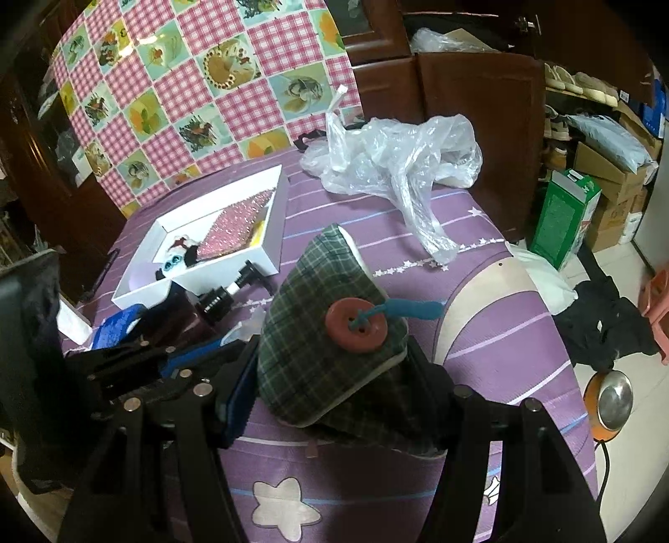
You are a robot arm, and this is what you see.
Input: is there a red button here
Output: Yes
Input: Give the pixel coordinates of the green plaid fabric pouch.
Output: <317, 330>
